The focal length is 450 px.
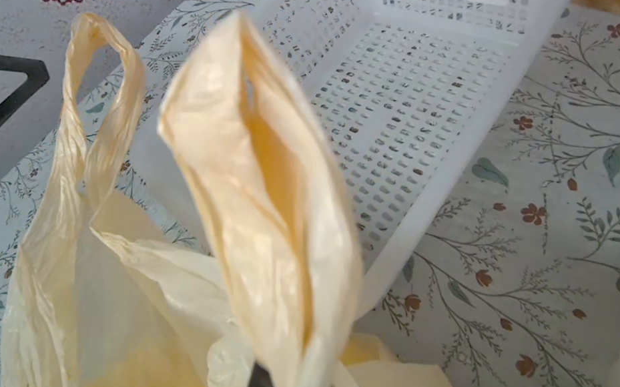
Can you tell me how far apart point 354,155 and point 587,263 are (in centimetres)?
19.7

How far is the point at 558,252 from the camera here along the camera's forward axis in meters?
0.33

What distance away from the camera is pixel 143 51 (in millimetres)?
676

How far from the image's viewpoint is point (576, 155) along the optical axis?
362 millimetres

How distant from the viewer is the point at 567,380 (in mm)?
300

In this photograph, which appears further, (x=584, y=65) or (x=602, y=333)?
(x=584, y=65)

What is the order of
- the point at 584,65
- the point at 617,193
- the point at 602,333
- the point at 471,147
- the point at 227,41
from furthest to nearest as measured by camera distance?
the point at 584,65, the point at 617,193, the point at 602,333, the point at 471,147, the point at 227,41

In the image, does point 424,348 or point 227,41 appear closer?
point 227,41

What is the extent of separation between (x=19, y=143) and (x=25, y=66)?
1.527 ft

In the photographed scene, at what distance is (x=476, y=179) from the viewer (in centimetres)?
38.2

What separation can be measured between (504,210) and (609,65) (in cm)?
16.0

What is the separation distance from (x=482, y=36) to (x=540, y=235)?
0.21 meters

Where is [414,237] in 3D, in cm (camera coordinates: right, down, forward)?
(5.9, 2.0, 26.5)

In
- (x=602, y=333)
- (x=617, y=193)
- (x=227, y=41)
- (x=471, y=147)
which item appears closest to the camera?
(x=227, y=41)

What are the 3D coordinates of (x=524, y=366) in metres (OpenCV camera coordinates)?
(0.134, 0.097, 0.311)

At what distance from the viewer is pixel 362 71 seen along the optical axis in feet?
1.60

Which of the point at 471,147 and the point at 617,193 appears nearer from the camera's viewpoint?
the point at 471,147

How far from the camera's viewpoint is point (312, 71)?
492 mm

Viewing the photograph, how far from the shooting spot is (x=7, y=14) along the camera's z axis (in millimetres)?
605

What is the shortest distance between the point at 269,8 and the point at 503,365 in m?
0.34

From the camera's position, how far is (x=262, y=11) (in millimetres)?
429

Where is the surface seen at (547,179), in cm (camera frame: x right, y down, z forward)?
(18.5, -1.4, 36.1)
